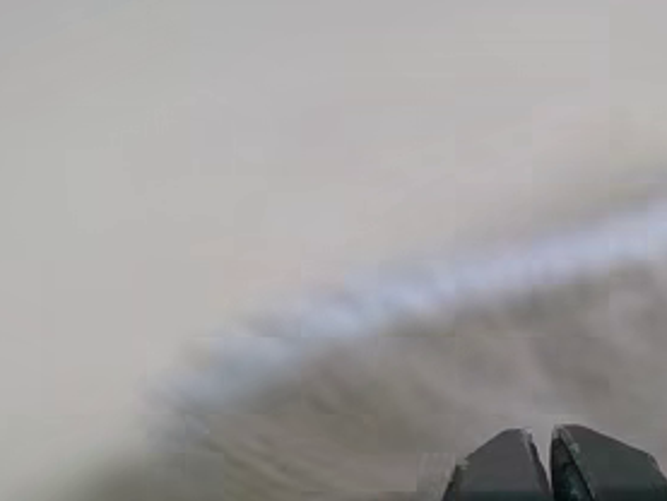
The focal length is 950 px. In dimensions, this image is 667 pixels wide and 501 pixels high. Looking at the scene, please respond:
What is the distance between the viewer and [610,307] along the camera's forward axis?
0.143m

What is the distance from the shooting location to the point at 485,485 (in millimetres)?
77

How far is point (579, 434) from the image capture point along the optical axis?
0.276 feet

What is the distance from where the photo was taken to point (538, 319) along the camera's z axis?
138mm

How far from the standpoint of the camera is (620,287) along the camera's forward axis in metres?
0.144

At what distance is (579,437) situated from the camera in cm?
8.3

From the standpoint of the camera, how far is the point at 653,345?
0.144 meters

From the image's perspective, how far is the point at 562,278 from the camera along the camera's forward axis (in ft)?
0.464
